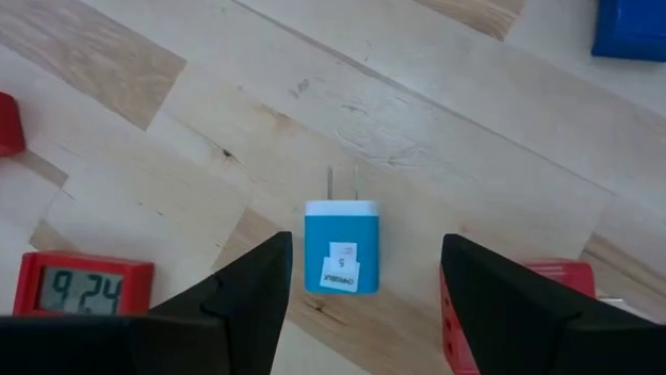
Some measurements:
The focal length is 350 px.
(1) Could you tell me how far apart the spot at column 302, row 69 and the spot at column 530, row 273 really are (centimetres)?
Solution: The distance is about 15.2 cm.
(2) Could you tell me how far apart the spot at column 420, row 68 and the blue plug charger at column 341, row 245 really are (centimetres)?
Solution: The distance is about 10.3 cm.
(3) Could you tell me how far apart the red clock at column 85, row 284 and the spot at column 627, row 294 really are (centimetres)?
Solution: The distance is about 26.3 cm.
(4) Could you tell me how far apart the spot at column 386, row 30 and the spot at column 113, row 129 really are (centimetres)?
Solution: The distance is about 16.2 cm.
(5) Judge whether the blue plug charger at column 341, row 245 lies more than 30 cm away from the camera.
Solution: nope
(6) quick q: the spot at column 113, row 129 farther from cam than the spot at column 627, row 294?
Solution: yep
(7) Depth of the spot at column 386, row 30 from the viewer (centimetres)?
Solution: Depth: 18.5 cm.
